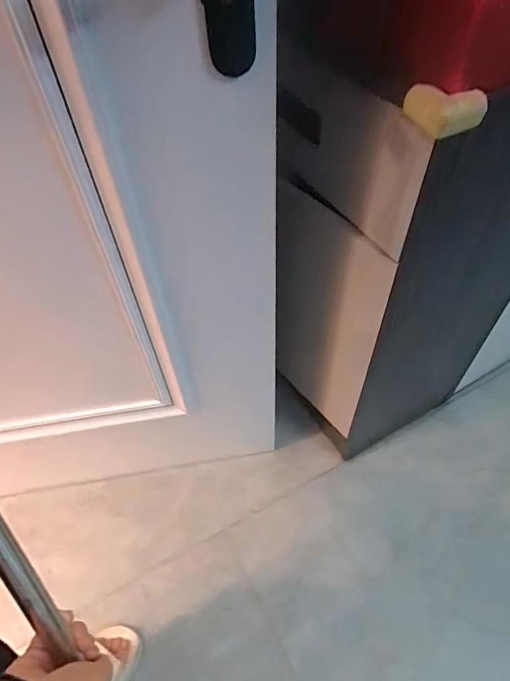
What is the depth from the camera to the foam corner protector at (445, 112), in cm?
46.5
